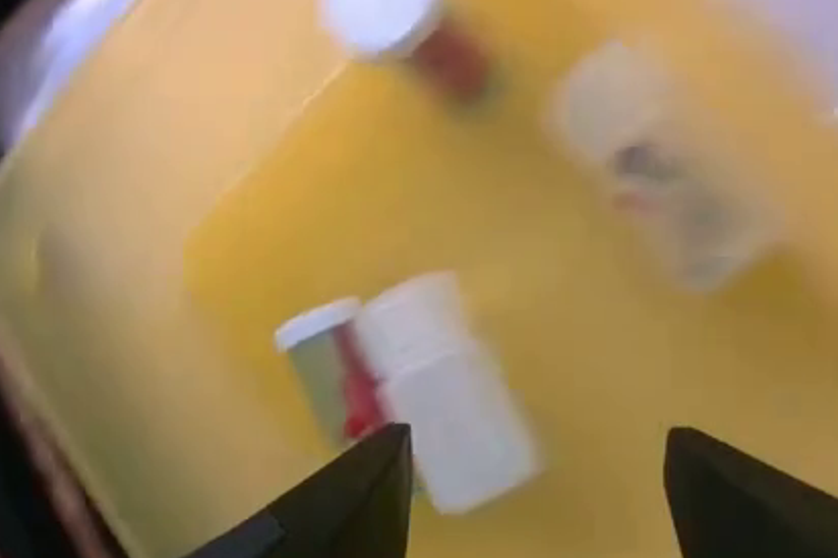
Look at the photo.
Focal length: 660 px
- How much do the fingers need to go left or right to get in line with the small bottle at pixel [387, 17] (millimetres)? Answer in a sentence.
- For the fingers to line up with the small bottle at pixel [387, 17], the hand should shift 33 mm left.
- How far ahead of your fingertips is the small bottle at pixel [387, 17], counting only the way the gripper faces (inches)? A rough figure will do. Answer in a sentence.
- Measured along the approach axis, the fingertips are short of the small bottle at pixel [387, 17] by 3 in.
